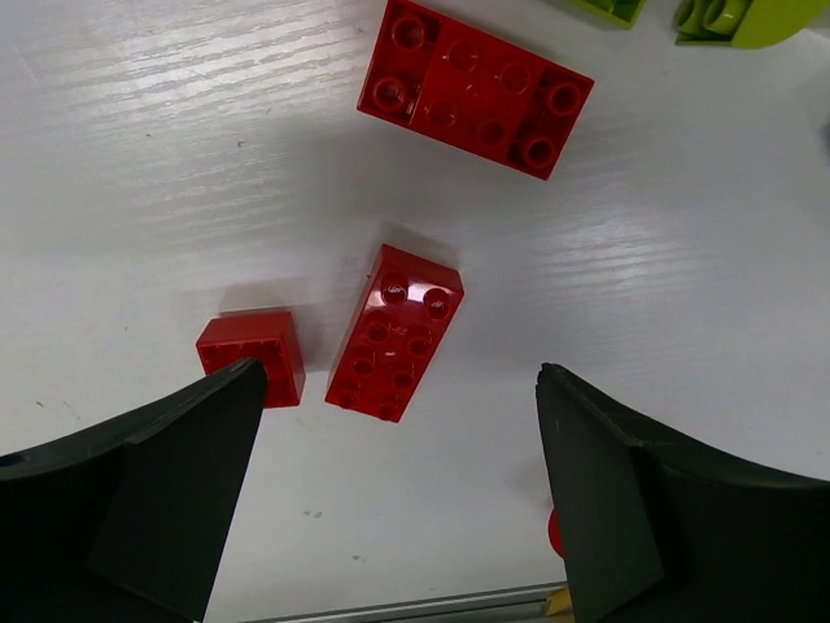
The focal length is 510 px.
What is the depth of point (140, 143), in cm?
16.8
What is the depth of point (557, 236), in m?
0.190
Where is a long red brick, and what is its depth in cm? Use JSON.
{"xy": [396, 332], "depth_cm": 18.2}
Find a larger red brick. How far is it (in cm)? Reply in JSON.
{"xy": [474, 88], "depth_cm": 14.6}
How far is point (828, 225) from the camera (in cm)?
19.1
